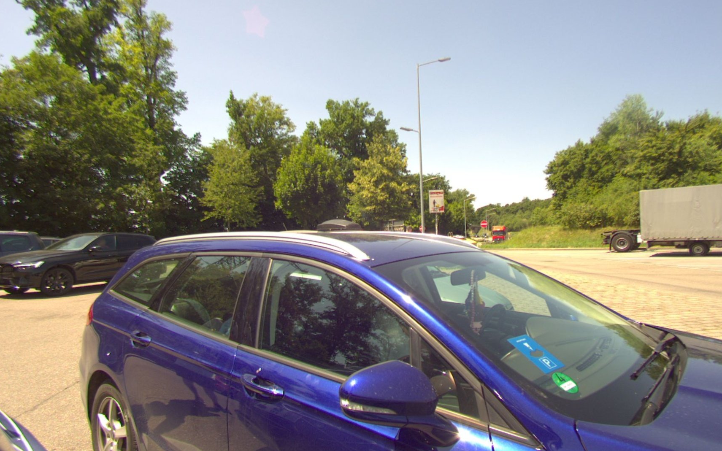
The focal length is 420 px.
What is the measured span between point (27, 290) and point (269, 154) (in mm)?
40723

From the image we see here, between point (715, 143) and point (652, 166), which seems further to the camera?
point (652, 166)

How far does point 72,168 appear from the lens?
25.2 m

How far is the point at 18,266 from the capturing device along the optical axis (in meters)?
10.6

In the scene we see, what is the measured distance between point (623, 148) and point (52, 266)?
174 ft

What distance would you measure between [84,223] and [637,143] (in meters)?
49.0

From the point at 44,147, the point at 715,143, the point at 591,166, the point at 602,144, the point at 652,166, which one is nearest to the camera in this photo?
the point at 44,147

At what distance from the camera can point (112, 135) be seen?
28305 mm

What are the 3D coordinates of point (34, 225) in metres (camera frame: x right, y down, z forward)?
(-19.69, -0.02, 25.24)

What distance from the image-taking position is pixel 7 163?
22.4 meters

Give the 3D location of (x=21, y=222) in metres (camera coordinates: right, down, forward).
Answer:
(-19.56, -0.13, 24.08)

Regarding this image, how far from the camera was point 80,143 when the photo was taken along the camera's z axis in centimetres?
2928

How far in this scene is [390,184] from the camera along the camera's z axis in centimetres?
2367

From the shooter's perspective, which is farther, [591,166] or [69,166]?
[591,166]

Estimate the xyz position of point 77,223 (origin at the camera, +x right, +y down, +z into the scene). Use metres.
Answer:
(-18.22, -0.10, 26.88)

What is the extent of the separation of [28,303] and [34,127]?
22.3 meters

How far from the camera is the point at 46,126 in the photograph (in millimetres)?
27099

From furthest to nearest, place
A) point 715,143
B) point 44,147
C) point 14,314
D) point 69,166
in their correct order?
point 715,143 > point 69,166 > point 44,147 > point 14,314

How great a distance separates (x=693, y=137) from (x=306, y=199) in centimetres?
3706

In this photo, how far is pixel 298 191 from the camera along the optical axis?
113 ft

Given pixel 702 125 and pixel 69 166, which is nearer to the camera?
pixel 69 166

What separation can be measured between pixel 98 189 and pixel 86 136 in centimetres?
318

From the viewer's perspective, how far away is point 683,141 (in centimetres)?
3455
